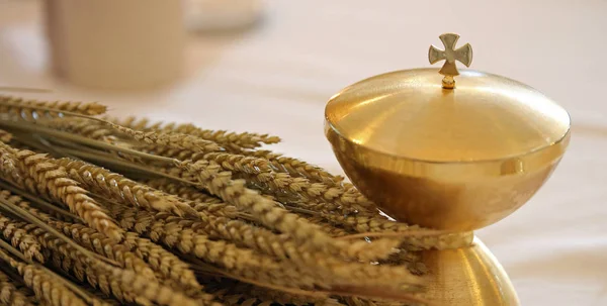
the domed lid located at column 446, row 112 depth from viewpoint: 0.524 m
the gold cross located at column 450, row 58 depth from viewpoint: 0.556 m
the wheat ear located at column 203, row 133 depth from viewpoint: 0.609 m
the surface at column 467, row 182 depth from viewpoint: 0.507 m
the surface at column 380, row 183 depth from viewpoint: 0.528 m
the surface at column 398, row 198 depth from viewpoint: 0.530 m
